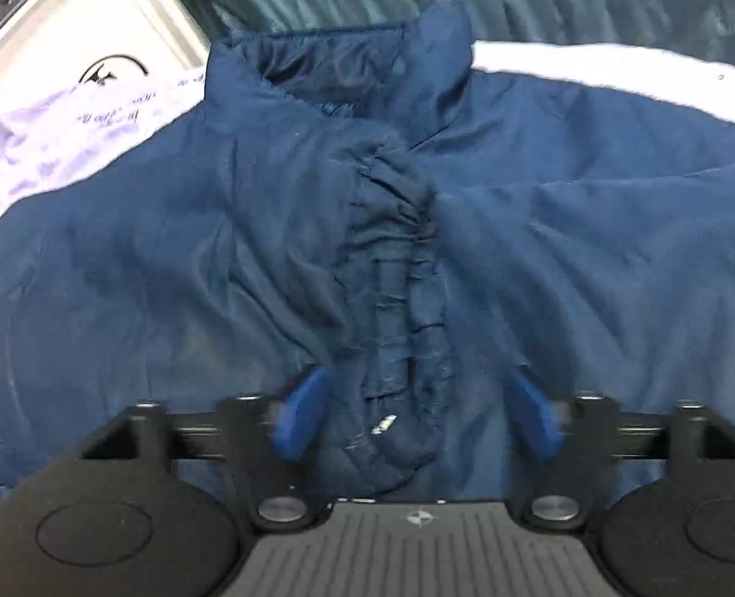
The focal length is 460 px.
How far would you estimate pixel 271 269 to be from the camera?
0.533ft

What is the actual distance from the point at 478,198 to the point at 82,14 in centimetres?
61.9

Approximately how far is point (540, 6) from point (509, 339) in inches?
24.97

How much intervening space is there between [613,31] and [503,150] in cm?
52.3

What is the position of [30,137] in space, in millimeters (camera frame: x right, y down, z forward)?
(-422, -187, 432)

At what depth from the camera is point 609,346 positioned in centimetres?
13.4

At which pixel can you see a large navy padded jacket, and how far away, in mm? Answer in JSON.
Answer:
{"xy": [620, 257], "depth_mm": 137}

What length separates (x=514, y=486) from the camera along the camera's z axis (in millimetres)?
134

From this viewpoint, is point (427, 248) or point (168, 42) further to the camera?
point (168, 42)

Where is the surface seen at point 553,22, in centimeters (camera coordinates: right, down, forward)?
(27.1, -41.3, 56.2)

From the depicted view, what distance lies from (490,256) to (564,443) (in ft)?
0.28

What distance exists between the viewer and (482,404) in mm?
143

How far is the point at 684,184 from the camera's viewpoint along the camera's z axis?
14.4cm

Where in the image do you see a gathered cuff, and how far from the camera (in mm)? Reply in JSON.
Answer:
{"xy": [397, 294], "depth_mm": 153}

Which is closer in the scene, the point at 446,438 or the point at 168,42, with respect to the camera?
the point at 446,438

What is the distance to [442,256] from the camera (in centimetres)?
16.0

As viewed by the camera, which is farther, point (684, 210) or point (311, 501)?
point (684, 210)

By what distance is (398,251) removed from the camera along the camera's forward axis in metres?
0.16

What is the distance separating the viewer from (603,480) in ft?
0.20
